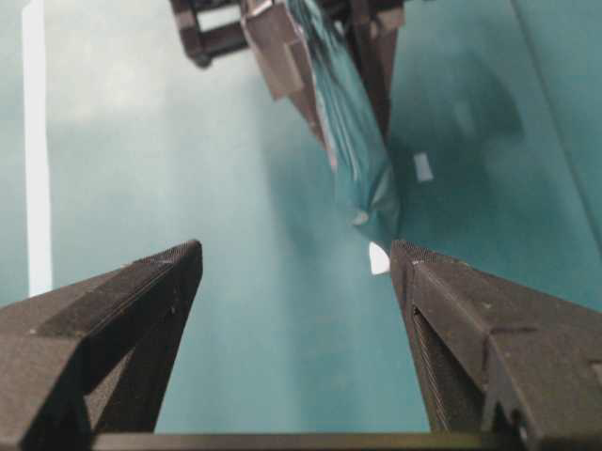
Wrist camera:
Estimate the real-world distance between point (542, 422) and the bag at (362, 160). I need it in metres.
Around 0.131 m.
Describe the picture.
Two dark gripper jaws reach in from the bottom over a teal surface with white strips, while a dark mechanism at the top is next to a long, crumpled teal item.
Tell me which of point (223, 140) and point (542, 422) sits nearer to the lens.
Point (542, 422).
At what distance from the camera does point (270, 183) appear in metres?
Around 0.390 m.
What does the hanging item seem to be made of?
It seems to be made of thin, flexible plastic or fabric.
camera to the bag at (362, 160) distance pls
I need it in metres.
Around 0.198 m.
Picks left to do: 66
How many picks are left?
66 picks
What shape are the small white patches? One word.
Rectangular
